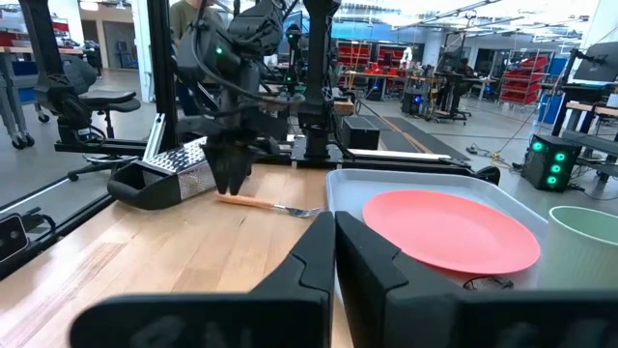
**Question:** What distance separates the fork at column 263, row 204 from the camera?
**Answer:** 0.553m

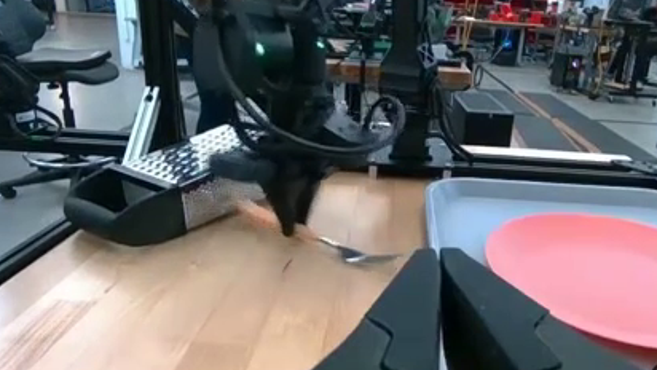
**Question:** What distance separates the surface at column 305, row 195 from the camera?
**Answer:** 0.521m

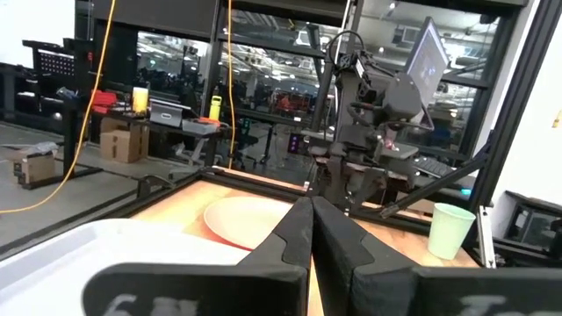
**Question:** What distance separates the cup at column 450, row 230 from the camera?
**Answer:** 0.597m

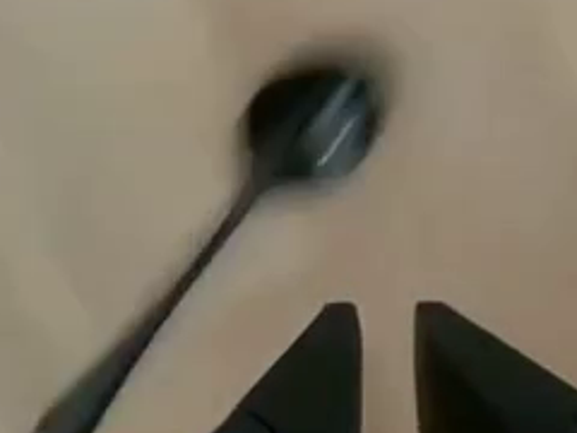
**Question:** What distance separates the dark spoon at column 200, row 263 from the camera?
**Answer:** 0.257m

